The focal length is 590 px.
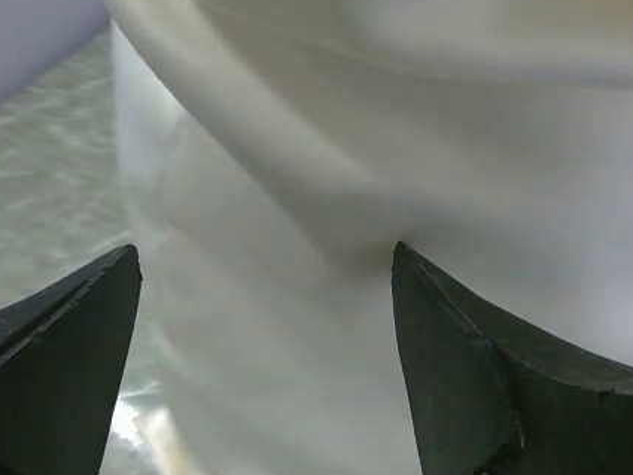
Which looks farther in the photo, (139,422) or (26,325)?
(139,422)

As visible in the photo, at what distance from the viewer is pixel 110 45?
710 mm

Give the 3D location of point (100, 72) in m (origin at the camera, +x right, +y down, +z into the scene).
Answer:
(-0.262, -0.200, 0.681)

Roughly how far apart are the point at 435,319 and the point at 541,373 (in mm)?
33

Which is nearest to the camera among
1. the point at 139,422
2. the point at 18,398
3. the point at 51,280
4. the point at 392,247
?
the point at 18,398

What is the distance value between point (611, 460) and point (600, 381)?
18mm

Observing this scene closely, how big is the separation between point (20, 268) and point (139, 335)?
0.443 feet

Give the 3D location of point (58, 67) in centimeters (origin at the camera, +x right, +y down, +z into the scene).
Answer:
(-31.5, -20.7, 68.2)

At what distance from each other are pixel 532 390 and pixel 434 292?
0.145ft

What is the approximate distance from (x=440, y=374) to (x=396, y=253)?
0.044m

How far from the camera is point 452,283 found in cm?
11.8

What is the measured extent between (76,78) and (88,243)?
0.806 ft

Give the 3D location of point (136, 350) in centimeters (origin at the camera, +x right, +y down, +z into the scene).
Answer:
(-15.1, 9.4, 48.9)

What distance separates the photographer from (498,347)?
0.086 m

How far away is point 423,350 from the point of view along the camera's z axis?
116 mm

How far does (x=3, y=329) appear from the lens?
0.089m

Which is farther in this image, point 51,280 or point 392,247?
point 51,280

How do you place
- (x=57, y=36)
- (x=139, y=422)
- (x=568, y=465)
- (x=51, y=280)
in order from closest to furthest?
(x=568, y=465) → (x=139, y=422) → (x=51, y=280) → (x=57, y=36)

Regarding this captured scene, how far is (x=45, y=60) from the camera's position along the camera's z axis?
680 millimetres

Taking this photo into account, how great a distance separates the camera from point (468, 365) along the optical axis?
8.8 cm

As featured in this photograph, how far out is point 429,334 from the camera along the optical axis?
0.111m

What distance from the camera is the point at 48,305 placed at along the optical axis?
10.0 cm
